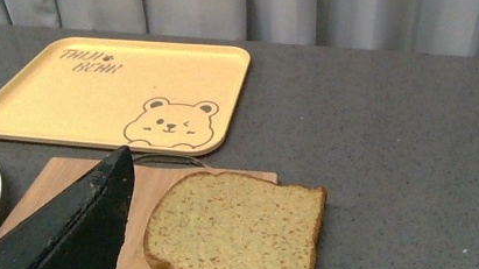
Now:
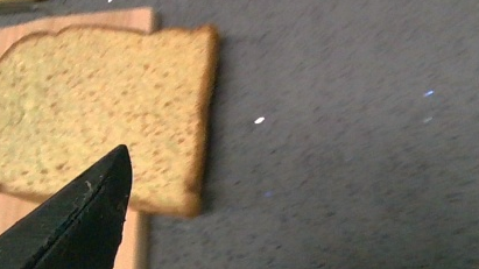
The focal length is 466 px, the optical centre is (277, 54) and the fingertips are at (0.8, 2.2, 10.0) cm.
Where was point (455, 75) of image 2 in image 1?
out of view
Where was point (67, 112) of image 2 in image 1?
[220, 224]
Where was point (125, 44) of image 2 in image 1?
[263, 189]
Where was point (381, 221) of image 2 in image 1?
out of view
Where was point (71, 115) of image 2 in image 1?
[223, 227]
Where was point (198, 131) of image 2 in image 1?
[312, 253]
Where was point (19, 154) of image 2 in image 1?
[184, 246]
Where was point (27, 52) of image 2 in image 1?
[195, 183]
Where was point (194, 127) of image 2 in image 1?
[309, 250]
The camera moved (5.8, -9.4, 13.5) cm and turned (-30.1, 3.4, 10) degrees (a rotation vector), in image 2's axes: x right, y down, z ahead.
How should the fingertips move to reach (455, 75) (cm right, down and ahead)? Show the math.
Match in image 1: out of view, so can't triangulate
Depth ≈ 29.3 cm
Right of the camera = (x − centre x) × depth / focal length = (455 − 277) × 29.3 / 466 = 11.2 cm
Down from the camera = (y − centre y) × depth / focal length = (75 − 54) × 29.3 / 466 = 1.3 cm
From the fingertips = (right, down, depth) − fingertips = (11.2, 1.3, 29.3) − (0.8, 2.2, 10.0) = (10.4, -0.9, 19.3) cm
Between the fingers? no
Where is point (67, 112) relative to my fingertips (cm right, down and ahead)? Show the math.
Match in image 1: (220, 224)
Lens distortion: small
With the camera's turn undone = (220, 224) rotated by (30.1, -3.4, -10) degrees = (203, -18)
Parallax in x = 203 − 67 = 136 px
Pixels from centre = 203 − 277 = -74 px
Depth = (focal length × move right − pixels from centre × move ahead) / parallax = (466 × 5.8 − (-74) × 13.5) / 136 = (2702.8 − (-999)) / 136 = 3701.8 / 136 = 27.2 cm
Right of the camera = (x − centre x) × depth / focal length = (67 − 277) × 27.2 / 466 = -12.3 cm
Down from the camera = (y − centre y) × depth / focal length = (112 − 54) × 27.2 / 466 = 3.4 cm
From the fingertips = (right, down, depth) − fingertips = (-12.3, 3.4, 27.2) − (0.8, 2.2, 10.0) = (-13.1, 1.2, 17.2) cm
Between the fingers? no
